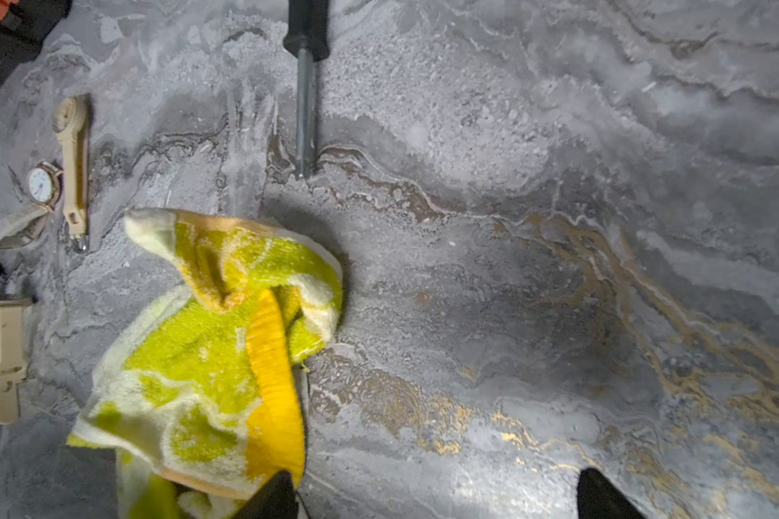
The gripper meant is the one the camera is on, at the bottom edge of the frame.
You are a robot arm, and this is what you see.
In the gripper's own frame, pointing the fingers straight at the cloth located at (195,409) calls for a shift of 15 centimeters left and 6 centimeters down.
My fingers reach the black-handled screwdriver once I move 7 centimeters left, 12 centimeters up and 16 centimeters forward.
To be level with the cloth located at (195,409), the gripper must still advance 9 centimeters.
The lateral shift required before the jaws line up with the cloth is 15 centimeters left.
